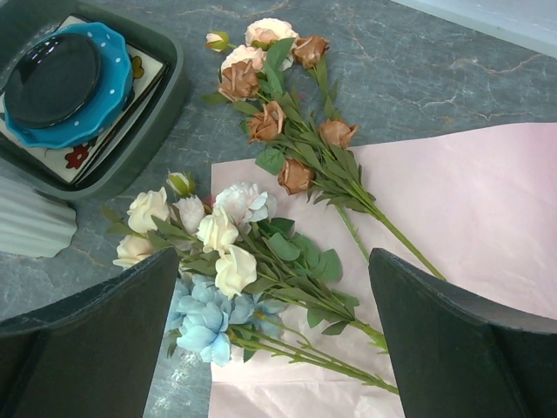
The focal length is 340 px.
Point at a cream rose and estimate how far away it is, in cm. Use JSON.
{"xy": [237, 272], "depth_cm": 30.8}
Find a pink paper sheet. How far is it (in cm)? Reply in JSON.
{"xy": [471, 196], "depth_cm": 38.5}
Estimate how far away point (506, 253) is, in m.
0.362
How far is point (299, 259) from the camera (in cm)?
37.7
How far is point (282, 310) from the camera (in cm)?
37.3
